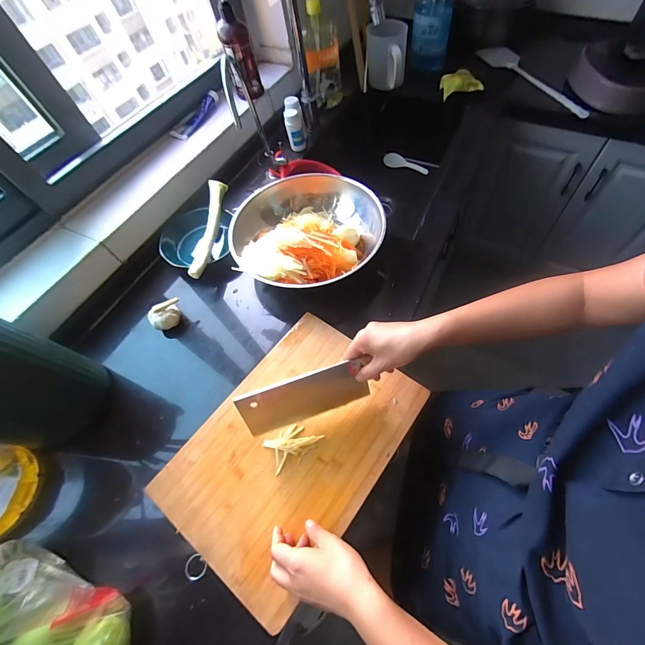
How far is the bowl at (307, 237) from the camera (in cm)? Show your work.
Edges: (229, 228), (386, 228)
Real size across the view ≈ 32.3 cm
Apparent size = 386 - 229 = 157 px
Focal length ≈ 320 px
Depth = focal length · real size / apparent size = 320 · 32.3 / 157 = 65.8 cm
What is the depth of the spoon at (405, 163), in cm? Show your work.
Edges: (382, 160), (428, 169)
Real size across the view ≈ 16.8 cm
Apparent size = √((428 - 382)² + (169 - 160)²) = 47 px
Depth = focal length · real size / apparent size = 320 · 16.8 / 47 = 114.4 cm
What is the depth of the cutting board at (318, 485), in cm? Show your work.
Edges: (405, 375), (249, 613)
Real size across the view ≈ 43.5 cm
Apparent size = √((405 - 249)² + (613 - 375)²) = 285 px
Depth = focal length · real size / apparent size = 320 · 43.5 / 285 = 48.8 cm
